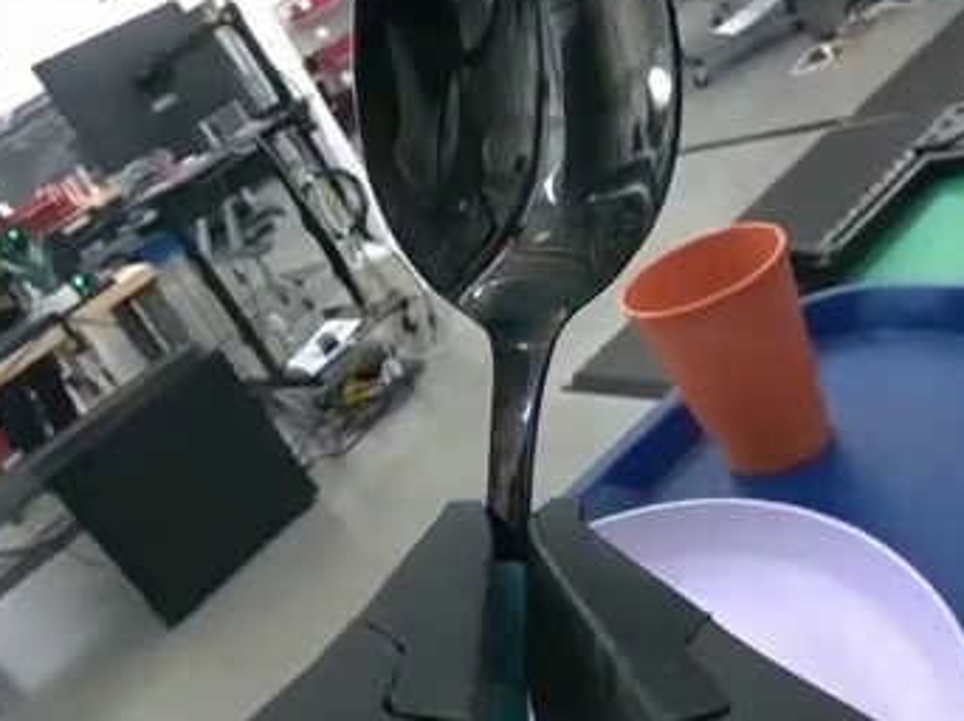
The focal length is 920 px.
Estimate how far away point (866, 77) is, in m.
3.157
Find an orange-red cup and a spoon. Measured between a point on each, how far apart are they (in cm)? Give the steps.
Orange-red cup: pixel (711, 305), depth ≈ 41.2 cm
Spoon: pixel (511, 26), depth ≈ 10.7 cm
Offset in the image plane ≈ 12.0 cm
Depth offset = 41.2 - 10.7 = 30.5 cm
Total distance = sqrt(offset in the image plane^2 + depth offset^2) = sqrt(12.0^2 + 30.5^2) = 32.8 cm
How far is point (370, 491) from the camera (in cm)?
264.5
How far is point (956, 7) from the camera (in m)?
3.283
